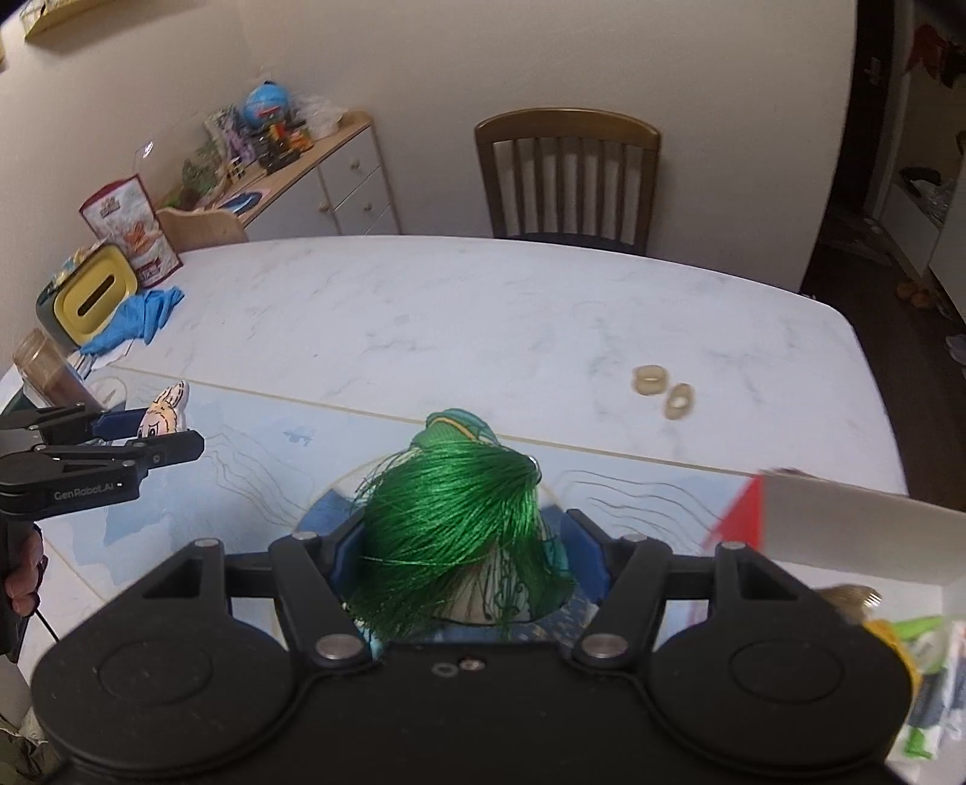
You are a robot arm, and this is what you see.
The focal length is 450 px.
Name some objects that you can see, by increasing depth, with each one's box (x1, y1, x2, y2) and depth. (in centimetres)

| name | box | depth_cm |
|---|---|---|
| beige tape roll | [664, 383, 695, 420] | 37.4 |
| beige tape roll | [632, 365, 668, 396] | 38.2 |
| red white snack bag | [80, 176, 182, 288] | 57.3 |
| blue cloth | [79, 287, 184, 356] | 57.5 |
| wooden chair | [157, 208, 248, 253] | 72.6 |
| blue globe | [242, 82, 289, 130] | 92.2 |
| white wooden cabinet | [234, 111, 400, 241] | 99.5 |
| wooden chair | [475, 108, 661, 255] | 101.5 |

